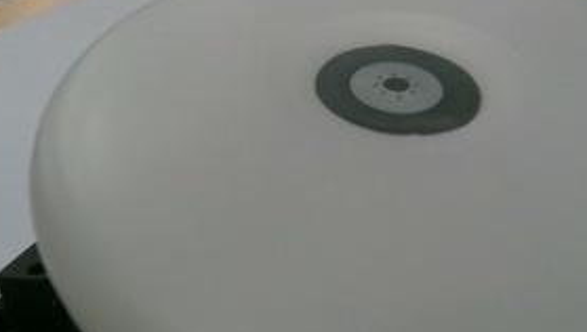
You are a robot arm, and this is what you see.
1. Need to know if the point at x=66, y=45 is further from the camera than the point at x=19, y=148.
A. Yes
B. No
A
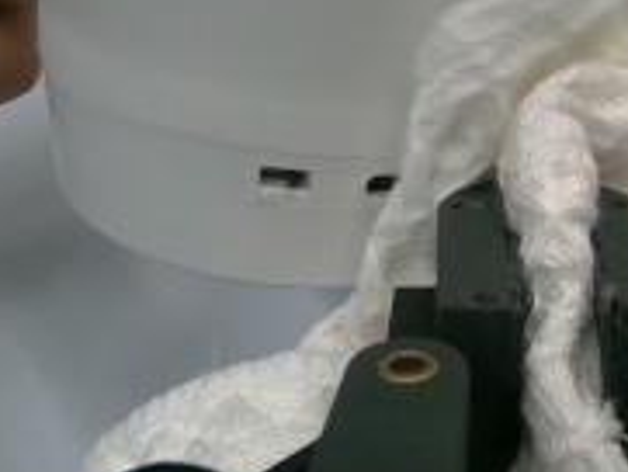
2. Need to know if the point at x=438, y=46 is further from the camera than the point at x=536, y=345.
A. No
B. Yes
B
